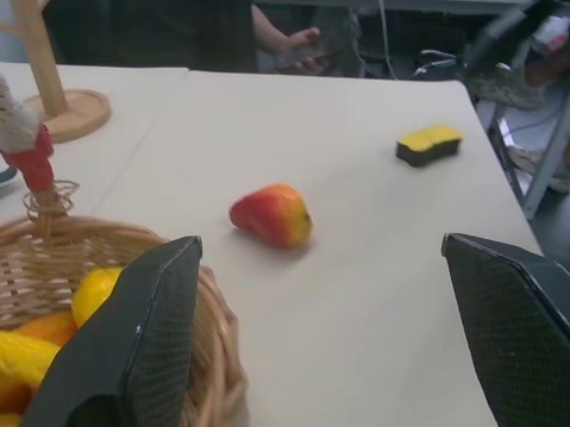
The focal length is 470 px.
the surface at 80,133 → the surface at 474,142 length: 50 cm
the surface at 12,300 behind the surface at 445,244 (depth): 18 cm
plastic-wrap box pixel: plastic-wrap box not visible
